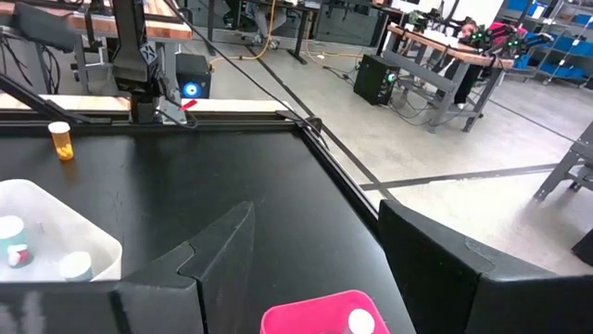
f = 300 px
The straight-line distance between the gripper tips and the white cap seen at [361, 314] is 251 millimeters.
The pink bin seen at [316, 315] sits 252 millimeters from the gripper's fingertips.
